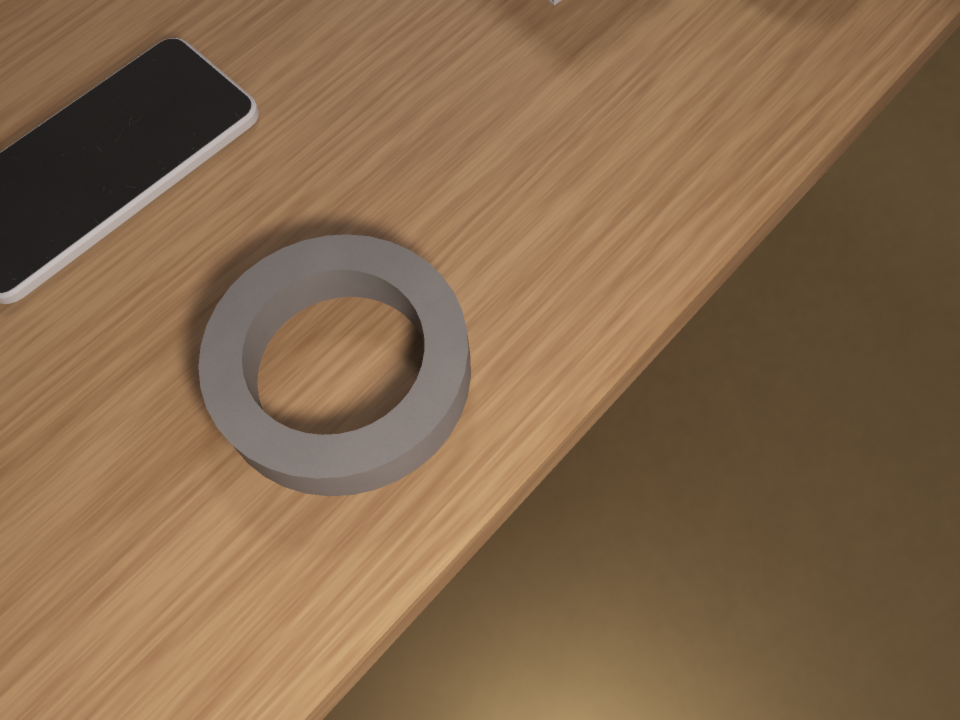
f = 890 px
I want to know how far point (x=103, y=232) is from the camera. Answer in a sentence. The estimated depth of point (x=103, y=232) from the camera is 16.6 in.
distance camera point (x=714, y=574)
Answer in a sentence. The camera's distance to point (x=714, y=574) comes out to 48.0 in.
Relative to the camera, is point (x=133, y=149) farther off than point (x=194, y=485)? yes
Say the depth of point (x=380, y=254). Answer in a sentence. From where the picture was taken, point (x=380, y=254) is about 15.3 in away.
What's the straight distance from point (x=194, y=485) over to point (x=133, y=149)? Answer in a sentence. Going straight from point (x=194, y=485) to point (x=133, y=149) covers 7.0 in.
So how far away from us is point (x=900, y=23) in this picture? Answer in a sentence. The distance from the camera to point (x=900, y=23) is 18.2 in.
